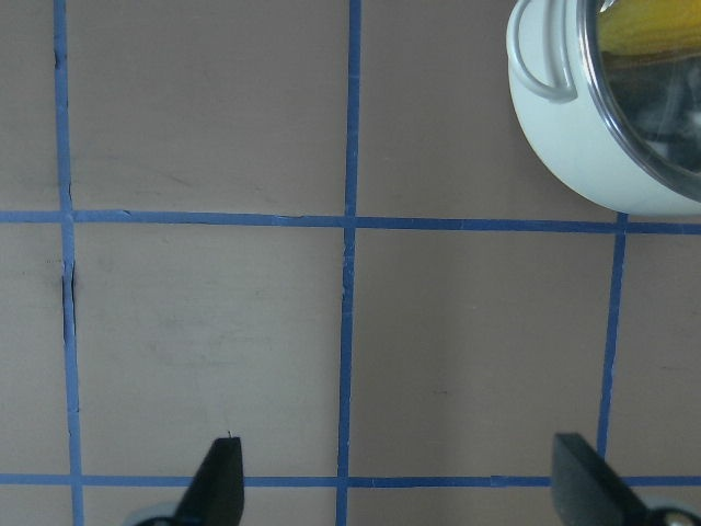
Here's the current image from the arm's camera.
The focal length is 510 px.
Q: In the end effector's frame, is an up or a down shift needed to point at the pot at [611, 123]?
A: up
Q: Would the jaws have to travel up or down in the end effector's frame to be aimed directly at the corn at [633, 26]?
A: up
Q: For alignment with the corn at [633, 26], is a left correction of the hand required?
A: no
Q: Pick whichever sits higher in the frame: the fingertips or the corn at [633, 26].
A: the corn at [633, 26]
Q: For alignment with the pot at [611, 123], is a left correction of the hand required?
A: no
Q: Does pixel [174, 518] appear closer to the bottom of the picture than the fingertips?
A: yes
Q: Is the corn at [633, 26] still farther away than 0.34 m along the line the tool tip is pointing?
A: no
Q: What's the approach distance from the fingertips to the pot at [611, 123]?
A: 15.9 cm
